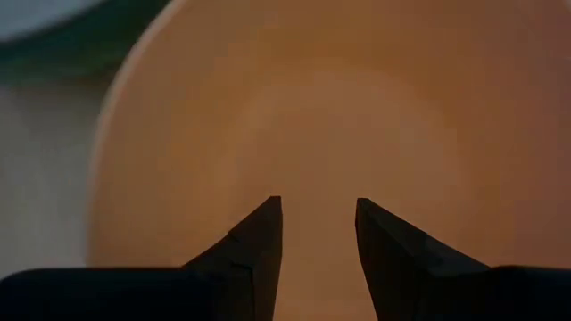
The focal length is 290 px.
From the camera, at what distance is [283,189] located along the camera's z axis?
149mm

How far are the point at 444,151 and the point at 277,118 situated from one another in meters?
0.093

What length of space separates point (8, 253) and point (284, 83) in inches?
6.04

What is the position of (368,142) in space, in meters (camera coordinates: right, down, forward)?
(0.042, -0.010, 0.154)

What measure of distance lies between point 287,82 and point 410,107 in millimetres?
68

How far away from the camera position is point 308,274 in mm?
151

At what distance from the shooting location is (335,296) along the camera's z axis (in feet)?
0.500

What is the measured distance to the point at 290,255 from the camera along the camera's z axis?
149mm

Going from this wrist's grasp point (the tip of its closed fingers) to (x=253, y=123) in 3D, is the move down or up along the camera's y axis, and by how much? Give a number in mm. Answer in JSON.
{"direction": "up", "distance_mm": 38}

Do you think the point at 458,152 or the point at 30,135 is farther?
the point at 458,152

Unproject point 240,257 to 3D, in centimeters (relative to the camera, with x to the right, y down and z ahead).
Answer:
(-1.1, 2.1, 6.4)

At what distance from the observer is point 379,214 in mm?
87

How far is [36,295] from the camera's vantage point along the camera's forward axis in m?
0.037

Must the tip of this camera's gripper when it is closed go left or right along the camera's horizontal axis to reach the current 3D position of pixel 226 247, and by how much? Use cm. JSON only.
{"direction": "left", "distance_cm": 2.5}

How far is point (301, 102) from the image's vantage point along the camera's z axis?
149 mm

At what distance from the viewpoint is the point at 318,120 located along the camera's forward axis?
0.493ft

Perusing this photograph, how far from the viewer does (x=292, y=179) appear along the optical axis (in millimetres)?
149

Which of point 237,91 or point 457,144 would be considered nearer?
point 237,91

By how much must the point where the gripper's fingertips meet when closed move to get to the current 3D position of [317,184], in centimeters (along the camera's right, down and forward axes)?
(0.4, -0.7, 4.2)

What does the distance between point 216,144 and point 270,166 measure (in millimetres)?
29

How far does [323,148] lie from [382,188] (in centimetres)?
3.8

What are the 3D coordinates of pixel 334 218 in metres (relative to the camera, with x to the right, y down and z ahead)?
(0.024, 0.029, 0.152)

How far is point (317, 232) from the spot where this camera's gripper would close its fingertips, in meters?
0.046

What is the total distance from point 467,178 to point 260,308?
14.0 cm
